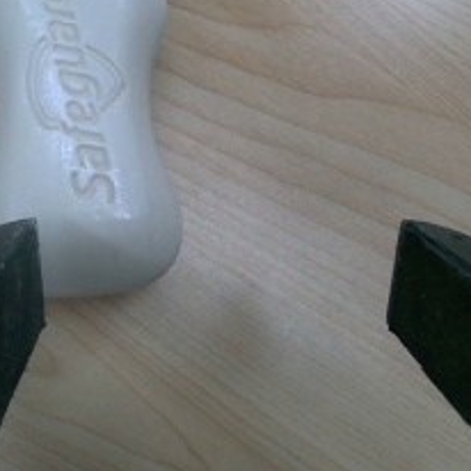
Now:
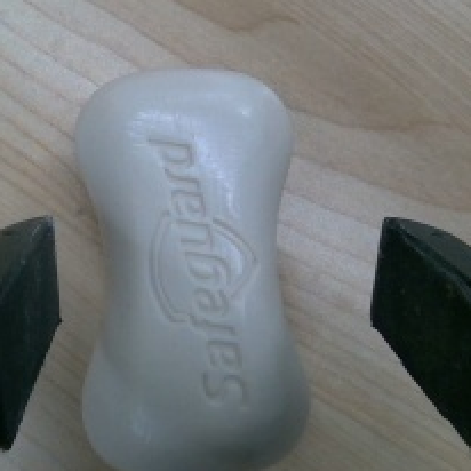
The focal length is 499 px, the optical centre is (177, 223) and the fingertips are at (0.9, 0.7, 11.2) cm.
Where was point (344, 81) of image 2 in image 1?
out of view
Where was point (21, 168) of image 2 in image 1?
out of view
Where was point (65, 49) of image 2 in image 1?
out of view
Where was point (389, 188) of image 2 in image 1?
[263, 76]
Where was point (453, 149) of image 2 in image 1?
[318, 46]
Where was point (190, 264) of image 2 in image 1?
[64, 81]
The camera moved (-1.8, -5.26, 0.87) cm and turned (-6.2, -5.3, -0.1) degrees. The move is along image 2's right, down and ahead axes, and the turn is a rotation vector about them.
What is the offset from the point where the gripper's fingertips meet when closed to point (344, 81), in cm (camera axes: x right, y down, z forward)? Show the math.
Match in image 1: out of view, so can't triangulate
Depth ≈ 14.0 cm
Right of the camera = (x - centre x) × depth / focal length = (344 - 177) × 14.0 / 499 = 4.7 cm
Down from the camera = (y - centre y) × depth / focal length = (81 - 223) × 14.0 / 499 = -4.0 cm
From the fingertips = (right, down, depth) - fingertips = (4.7, -4.0, 14.0) - (0.9, 0.7, 11.2) = (3.8, -4.7, 2.8) cm
Between the fingers? no
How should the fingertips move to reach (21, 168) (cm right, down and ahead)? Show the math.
Match in image 1: out of view, so can't triangulate
Depth ≈ 13.3 cm
Right of the camera = (x - centre x) × depth / focal length = (21 - 177) × 13.3 / 499 = -4.2 cm
Down from the camera = (y - centre y) × depth / focal length = (168 - 223) × 13.3 / 499 = -1.5 cm
From the fingertips = (right, down, depth) - fingertips = (-4.2, -1.5, 13.3) - (0.9, 0.7, 11.2) = (-5.1, -2.2, 2.1) cm
Between the fingers? no
